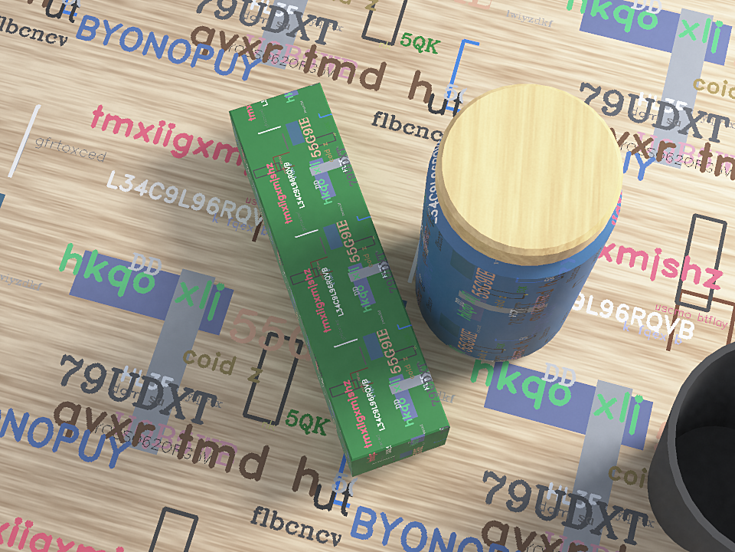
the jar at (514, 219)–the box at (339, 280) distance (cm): 12.8
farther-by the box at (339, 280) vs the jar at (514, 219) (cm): 10.6
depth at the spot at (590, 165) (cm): 46.8
